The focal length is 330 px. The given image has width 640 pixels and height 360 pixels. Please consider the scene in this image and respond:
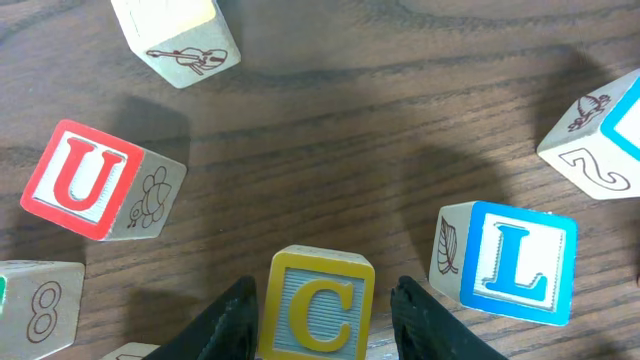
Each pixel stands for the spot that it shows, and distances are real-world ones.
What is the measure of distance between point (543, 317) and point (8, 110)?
0.677 feet

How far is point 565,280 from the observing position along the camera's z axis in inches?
3.49

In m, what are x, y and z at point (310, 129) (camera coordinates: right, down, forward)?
(-0.005, -0.020, 0.128)

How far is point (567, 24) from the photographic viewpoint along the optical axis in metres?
0.13

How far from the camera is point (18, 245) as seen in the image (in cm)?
12.5

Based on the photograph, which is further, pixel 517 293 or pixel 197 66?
pixel 197 66

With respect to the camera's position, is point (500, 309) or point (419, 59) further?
point (419, 59)

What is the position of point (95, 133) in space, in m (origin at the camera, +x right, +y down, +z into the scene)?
(-0.070, -0.015, 0.099)

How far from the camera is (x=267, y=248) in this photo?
12.2 cm

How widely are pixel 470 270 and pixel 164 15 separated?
0.12 meters

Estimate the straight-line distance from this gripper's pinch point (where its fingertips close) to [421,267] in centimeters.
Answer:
4.5

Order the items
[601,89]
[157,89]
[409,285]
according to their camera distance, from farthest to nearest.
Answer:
[157,89]
[601,89]
[409,285]

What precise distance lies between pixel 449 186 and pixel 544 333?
61 millimetres

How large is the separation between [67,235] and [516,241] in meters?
0.16

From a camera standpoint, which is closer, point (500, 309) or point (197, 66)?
point (500, 309)

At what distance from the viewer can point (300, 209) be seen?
4.88 inches

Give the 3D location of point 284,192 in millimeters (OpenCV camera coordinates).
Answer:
(-15, 5, 125)

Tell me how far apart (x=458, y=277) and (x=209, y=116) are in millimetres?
107

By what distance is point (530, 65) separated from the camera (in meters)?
0.13

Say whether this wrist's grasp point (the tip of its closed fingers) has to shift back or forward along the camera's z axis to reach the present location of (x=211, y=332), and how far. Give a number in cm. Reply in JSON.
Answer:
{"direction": "back", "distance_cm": 3.3}

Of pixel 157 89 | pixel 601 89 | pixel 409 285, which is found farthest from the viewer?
pixel 157 89

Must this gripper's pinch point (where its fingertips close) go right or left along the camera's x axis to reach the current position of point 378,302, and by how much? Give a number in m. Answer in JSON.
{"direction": "right", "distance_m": 0.021}

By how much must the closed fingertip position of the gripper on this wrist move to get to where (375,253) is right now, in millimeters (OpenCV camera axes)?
(21, -7, 25)

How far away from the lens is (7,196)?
0.13 metres

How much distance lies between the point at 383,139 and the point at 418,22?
0.05 m

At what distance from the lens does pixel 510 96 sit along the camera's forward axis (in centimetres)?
12.8

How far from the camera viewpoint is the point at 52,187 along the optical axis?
9.7 cm
